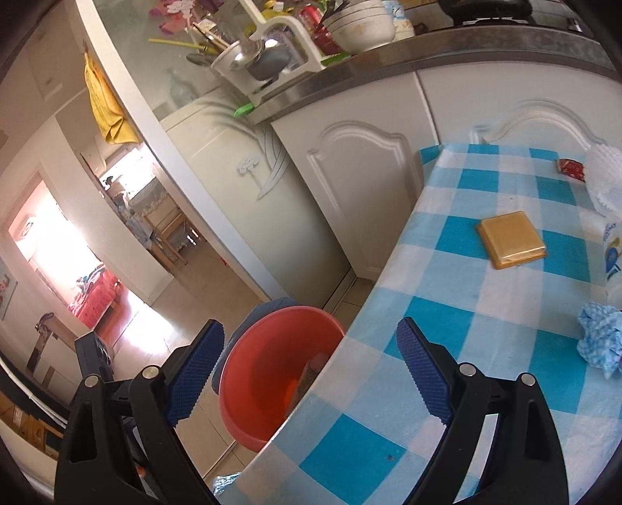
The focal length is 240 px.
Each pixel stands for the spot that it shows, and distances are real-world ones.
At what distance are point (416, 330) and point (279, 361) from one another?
0.375 m

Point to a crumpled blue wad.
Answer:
(601, 342)

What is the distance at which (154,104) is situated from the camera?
417mm

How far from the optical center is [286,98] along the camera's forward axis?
1.448ft

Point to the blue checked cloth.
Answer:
[467,319]

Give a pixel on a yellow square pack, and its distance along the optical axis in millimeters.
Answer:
[511,239], 162 millimeters

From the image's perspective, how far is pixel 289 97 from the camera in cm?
43.7

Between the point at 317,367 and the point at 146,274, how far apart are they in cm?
234.7

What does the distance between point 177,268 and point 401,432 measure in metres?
2.730

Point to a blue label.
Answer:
[612, 253]

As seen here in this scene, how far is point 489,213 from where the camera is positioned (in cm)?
20.4

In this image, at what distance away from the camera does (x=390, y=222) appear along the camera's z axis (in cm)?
59.0

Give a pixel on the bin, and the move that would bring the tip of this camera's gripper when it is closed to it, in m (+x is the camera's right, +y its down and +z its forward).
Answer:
[264, 350], offset (-0.085, 0.126, 0.262)

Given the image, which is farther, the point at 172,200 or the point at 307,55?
the point at 172,200

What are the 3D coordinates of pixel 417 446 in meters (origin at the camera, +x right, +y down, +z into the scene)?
(0.067, 0.121, 0.105)

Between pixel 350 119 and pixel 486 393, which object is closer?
pixel 486 393

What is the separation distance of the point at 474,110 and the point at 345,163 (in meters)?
0.323

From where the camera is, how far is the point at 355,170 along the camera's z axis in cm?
52.9

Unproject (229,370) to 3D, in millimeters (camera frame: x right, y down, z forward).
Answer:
(-131, 178, 331)

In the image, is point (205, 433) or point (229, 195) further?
point (205, 433)

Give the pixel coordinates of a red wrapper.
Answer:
(570, 169)

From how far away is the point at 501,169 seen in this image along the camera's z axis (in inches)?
9.31

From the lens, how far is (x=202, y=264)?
2073 mm
